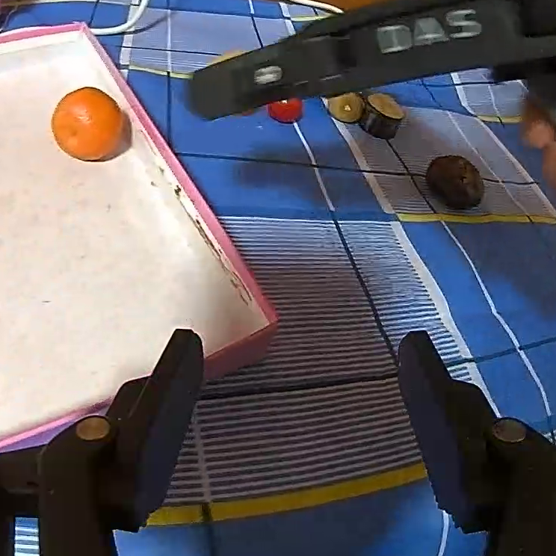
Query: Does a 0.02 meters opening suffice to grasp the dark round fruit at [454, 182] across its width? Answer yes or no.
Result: no
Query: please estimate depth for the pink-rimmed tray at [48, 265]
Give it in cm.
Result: ~19.2 centimeters
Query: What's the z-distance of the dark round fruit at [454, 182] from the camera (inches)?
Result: ~12.2 inches
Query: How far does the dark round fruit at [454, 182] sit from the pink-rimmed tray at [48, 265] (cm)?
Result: ~26.0 centimeters
